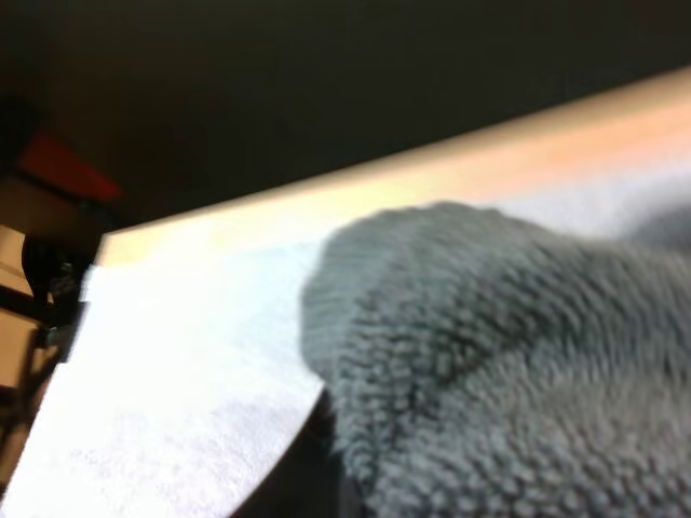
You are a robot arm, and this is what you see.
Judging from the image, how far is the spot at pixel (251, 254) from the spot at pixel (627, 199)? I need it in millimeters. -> 312
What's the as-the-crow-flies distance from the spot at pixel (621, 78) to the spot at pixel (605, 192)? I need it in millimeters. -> 288
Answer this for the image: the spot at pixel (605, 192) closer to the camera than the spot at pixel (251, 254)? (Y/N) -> Y.
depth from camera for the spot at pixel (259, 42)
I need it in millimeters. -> 689
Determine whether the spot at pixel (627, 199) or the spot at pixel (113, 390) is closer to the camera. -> spot at pixel (627, 199)
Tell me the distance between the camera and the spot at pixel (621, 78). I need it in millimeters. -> 587
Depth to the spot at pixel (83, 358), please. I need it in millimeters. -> 676
